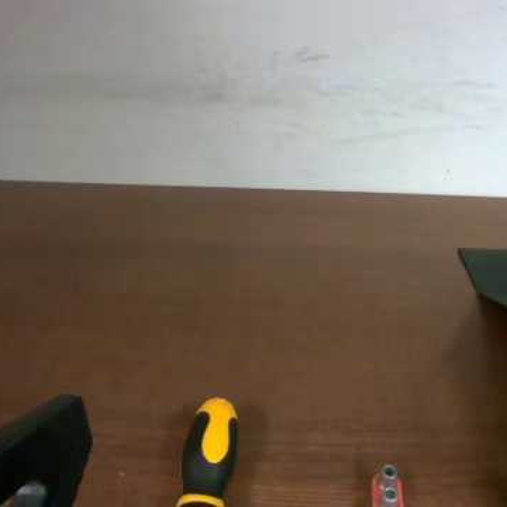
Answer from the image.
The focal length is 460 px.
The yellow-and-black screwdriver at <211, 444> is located 6.9 in from the end effector's fingertips.
